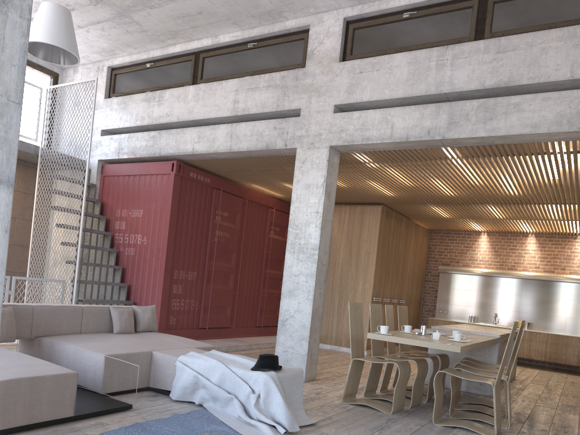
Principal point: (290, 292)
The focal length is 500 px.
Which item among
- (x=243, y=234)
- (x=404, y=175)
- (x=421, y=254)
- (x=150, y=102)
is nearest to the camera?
(x=404, y=175)

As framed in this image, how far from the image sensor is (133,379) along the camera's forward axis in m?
5.18

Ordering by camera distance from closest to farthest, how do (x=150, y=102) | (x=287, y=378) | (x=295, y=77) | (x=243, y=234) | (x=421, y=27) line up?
(x=287, y=378), (x=421, y=27), (x=295, y=77), (x=150, y=102), (x=243, y=234)

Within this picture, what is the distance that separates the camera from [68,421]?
13.4 ft

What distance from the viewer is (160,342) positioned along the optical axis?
5919 mm

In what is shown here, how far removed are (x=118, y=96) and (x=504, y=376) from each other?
317 inches

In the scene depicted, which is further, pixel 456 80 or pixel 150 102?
pixel 150 102

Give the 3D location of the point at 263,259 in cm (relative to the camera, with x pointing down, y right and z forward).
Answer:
(-72, -59, 1094)

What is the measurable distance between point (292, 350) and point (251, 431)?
8.95 ft

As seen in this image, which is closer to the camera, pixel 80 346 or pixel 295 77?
pixel 80 346

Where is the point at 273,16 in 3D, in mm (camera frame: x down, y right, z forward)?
(-3967, -241, 7149)

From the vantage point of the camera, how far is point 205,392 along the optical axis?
4.94 m

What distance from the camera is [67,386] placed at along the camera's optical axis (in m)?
3.97

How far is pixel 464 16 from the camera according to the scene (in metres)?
6.01

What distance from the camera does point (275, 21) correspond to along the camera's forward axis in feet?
23.9

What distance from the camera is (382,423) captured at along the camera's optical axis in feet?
16.6

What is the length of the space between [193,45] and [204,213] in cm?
279

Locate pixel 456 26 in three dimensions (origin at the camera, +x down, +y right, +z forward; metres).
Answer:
(-3.24, 2.03, 6.06)

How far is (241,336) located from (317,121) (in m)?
5.07

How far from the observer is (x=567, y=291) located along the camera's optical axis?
1176cm

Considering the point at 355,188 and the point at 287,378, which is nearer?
the point at 287,378

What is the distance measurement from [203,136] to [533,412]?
6.28 meters

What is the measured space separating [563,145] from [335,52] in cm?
318
